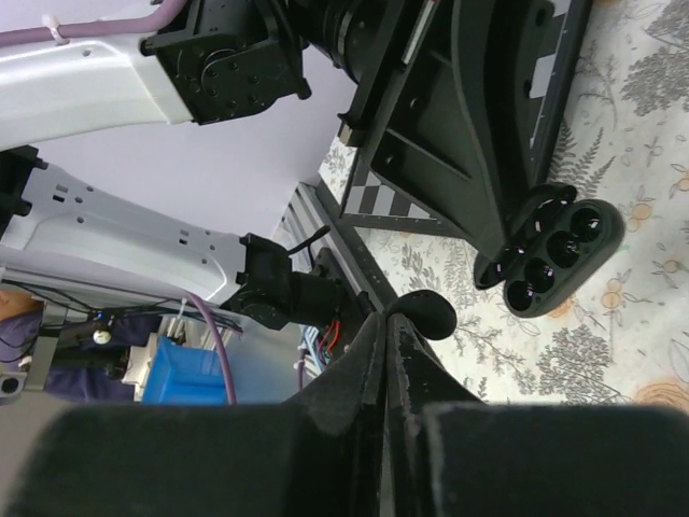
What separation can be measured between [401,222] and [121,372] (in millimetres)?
1240

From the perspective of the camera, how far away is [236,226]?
33.43 inches

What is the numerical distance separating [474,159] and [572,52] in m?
0.226

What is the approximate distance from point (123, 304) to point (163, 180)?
9.23 inches

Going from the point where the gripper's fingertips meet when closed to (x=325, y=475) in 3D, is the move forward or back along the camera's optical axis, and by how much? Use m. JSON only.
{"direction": "back", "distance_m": 0.107}

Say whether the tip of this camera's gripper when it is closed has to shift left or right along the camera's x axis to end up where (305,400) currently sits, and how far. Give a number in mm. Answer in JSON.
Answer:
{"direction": "left", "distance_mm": 20}

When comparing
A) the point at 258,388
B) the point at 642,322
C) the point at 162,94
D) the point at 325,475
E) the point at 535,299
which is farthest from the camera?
the point at 258,388

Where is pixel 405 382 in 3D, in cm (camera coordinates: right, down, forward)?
(1.1, 2.3, 8.5)

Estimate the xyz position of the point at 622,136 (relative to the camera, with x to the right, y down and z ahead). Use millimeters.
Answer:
(196, -87, 310)

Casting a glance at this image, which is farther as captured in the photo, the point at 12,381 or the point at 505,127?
the point at 12,381

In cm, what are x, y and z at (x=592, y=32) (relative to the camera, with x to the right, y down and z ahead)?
(19.9, -18.1, 35.5)

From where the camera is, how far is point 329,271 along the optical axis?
632mm

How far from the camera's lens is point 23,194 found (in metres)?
0.389

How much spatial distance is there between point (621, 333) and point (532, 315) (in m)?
0.113

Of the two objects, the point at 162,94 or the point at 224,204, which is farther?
the point at 224,204

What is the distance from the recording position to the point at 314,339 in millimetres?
632

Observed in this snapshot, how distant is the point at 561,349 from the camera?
31.2 cm

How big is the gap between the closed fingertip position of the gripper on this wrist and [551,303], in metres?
0.097

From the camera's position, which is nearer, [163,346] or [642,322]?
[642,322]

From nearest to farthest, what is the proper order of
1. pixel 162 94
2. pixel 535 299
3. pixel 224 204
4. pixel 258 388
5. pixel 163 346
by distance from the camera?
pixel 535 299
pixel 162 94
pixel 258 388
pixel 224 204
pixel 163 346

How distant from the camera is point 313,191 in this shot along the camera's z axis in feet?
2.654

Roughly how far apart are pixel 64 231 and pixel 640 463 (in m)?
0.453

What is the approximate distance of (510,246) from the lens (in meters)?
0.201

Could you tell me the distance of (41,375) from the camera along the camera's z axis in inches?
34.23

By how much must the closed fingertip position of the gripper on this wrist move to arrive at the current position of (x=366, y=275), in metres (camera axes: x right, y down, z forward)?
(0.014, 0.000, 0.413)

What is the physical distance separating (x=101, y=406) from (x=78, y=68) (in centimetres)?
31.7

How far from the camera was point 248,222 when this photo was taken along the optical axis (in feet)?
2.799
